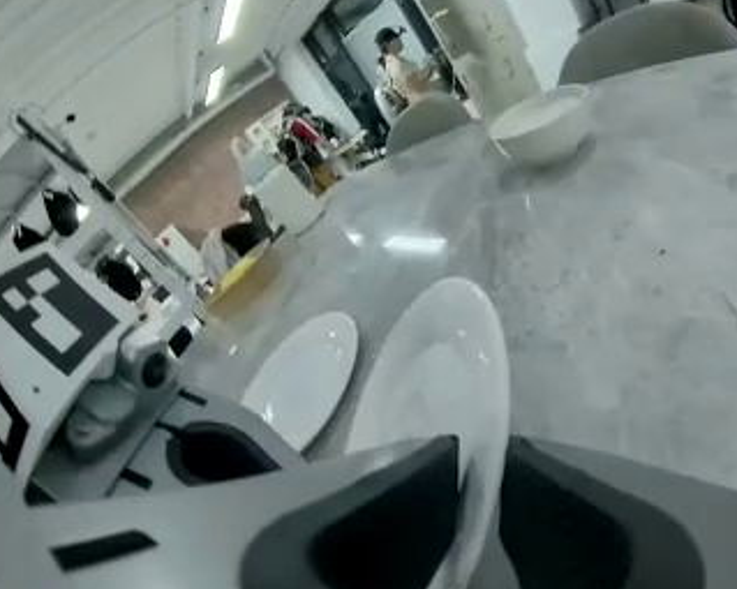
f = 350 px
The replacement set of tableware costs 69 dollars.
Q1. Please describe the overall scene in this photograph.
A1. A gripper holds the rim of a pale dish above a grey, marbled table, with a white plate lying beside it and a white bowl farther away. Another piece of robotic equipment bearing a black-and-white square marker is visible on the left. In the background are chairs, a yellow container, assorted equipment and a person wearing a dark cap.

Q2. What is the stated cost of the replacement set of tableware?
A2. 69 dollars

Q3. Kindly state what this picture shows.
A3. The picture shows a robotic gripper grasping a pale dish at a grey table in a busy indoor workspace.

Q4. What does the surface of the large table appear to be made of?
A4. Grey stone or a stone-like material

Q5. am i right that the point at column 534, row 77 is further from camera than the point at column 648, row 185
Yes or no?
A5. Yes.

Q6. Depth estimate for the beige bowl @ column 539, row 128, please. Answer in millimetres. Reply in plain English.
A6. 238 millimeters.

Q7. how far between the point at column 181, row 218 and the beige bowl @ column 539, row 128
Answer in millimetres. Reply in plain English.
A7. Straight line: 5762 millimeters.

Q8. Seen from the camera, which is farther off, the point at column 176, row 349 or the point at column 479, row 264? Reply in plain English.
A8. I think the point at column 176, row 349.

